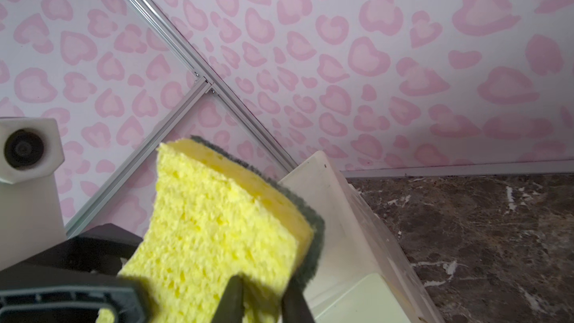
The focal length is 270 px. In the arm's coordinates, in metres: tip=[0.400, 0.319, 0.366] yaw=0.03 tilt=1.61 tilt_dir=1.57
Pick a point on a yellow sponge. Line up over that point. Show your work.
Yellow sponge: pixel (226, 228)
Where the gripper would land: (261, 290)
Error right in the picture ≈ 0.003 m
Error up in the picture ≈ 0.008 m
Picture right, in the arm's axes = (cos(yaw), sin(yaw)) = (cos(0.03), sin(0.03)) = (1.000, 0.030)
Picture up, in the arm's axes = (-sin(yaw), cos(yaw)) = (-0.030, 1.000)
Move = error right × picture right + error up × picture up = 0.003 × (1.000, 0.030) + 0.008 × (-0.030, 1.000) = (0.003, 0.008) m
Goal = tip + move = (0.400, 0.319) + (0.003, 0.008) = (0.403, 0.327) m
Distance to move = √(0.003² + 0.008²) = 0.009 m
Lined up already (within 0.02 m)? 0.009 < 0.02, so yes
